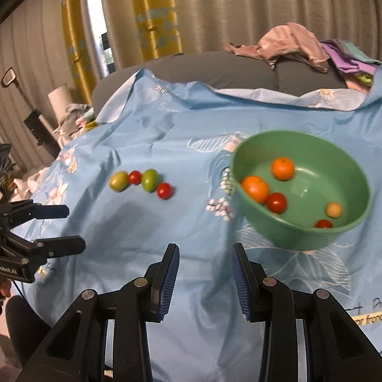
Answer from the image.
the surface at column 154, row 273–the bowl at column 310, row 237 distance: 156 millimetres
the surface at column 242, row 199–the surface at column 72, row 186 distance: 410 millimetres
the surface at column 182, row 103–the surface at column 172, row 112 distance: 49 millimetres
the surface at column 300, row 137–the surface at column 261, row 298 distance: 289 millimetres
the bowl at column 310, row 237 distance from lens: 152 millimetres
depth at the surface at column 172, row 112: 585 millimetres
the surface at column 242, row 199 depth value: 209 millimetres
